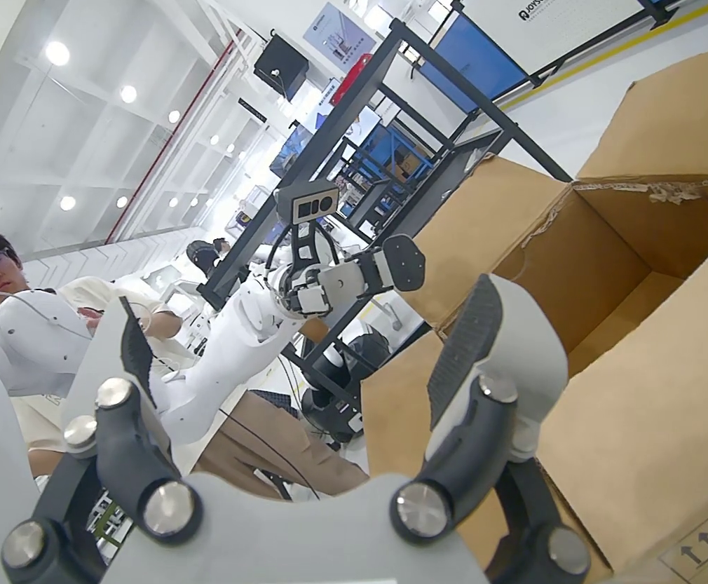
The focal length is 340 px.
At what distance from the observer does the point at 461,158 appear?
36.35 inches

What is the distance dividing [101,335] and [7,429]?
1.052ft

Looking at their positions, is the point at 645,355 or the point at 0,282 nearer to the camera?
the point at 645,355

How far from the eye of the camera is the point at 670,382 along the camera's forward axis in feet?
0.669

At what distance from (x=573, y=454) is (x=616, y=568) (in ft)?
0.199

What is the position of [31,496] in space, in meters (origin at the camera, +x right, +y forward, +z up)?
(-0.293, 0.274, -0.190)

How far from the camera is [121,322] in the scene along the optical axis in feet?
0.307

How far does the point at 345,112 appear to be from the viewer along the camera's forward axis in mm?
741

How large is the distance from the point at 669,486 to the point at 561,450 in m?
0.058

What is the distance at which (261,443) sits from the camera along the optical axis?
2.836ft

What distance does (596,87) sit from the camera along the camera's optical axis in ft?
6.944

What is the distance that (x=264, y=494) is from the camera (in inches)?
33.27

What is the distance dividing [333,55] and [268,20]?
758mm

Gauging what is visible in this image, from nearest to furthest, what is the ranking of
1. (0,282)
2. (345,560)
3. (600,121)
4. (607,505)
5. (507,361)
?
(345,560) → (507,361) → (607,505) → (0,282) → (600,121)

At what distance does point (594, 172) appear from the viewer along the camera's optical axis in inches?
14.37

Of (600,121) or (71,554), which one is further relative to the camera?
(600,121)

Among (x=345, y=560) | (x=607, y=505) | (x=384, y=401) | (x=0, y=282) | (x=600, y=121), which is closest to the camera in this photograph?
(x=345, y=560)

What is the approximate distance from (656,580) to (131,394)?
0.273 metres

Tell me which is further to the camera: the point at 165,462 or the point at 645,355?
the point at 645,355

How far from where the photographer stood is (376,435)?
1.132ft

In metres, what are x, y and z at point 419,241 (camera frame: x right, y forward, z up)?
(0.089, 0.491, 0.064)

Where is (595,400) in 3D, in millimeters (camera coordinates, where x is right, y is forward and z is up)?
(151, 233, -70)

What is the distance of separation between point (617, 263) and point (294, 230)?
1.266ft
